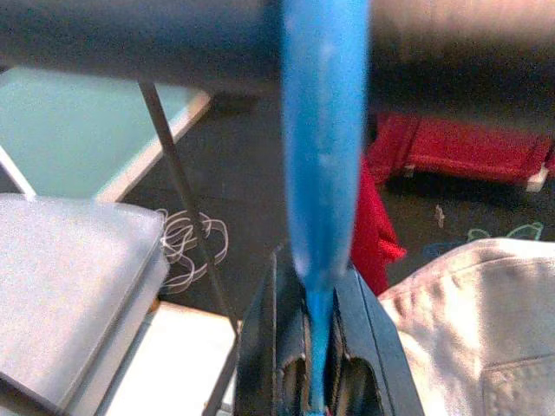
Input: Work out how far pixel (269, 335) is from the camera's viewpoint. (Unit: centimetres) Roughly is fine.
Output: Looks like 7cm.
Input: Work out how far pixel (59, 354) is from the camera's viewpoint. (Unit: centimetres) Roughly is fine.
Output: Looks like 60cm.
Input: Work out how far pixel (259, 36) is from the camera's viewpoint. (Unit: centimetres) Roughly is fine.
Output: Looks like 6cm.
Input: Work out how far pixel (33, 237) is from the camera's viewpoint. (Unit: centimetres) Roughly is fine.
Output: Looks like 79cm.
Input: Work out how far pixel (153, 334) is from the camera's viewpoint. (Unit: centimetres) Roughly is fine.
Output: Looks like 98cm.
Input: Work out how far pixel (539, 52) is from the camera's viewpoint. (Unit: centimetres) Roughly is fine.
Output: Looks like 6cm.
